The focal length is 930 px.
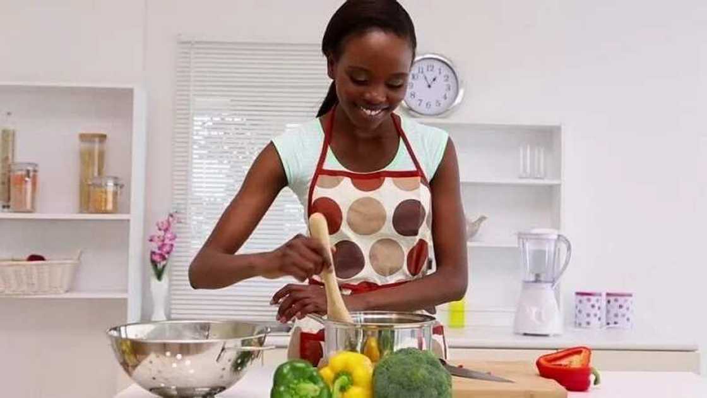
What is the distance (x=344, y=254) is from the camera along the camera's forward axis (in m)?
1.72

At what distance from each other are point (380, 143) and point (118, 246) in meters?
2.32

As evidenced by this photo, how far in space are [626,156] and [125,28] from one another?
2.15 meters

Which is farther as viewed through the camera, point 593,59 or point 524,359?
point 593,59

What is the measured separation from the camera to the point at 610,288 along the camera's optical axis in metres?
3.86

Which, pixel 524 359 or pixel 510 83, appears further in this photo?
pixel 510 83

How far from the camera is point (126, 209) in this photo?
3.77m

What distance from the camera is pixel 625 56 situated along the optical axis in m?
3.90

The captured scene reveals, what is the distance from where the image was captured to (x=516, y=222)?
12.7 feet

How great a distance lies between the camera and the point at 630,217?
3879 mm

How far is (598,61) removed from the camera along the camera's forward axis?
390 centimetres

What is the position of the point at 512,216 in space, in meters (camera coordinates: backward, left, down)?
(-3.86, -0.66, 0.07)

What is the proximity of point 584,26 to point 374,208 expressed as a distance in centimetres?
248

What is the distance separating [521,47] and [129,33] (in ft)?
5.34

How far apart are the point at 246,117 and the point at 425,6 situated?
873mm

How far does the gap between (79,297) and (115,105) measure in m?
0.80

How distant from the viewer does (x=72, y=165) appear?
12.5 ft

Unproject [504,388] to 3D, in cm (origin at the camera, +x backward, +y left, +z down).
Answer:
(-144, -23, 29)

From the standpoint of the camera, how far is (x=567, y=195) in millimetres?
3869

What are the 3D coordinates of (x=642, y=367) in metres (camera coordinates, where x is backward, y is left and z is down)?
(-3.32, -1.03, 0.60)
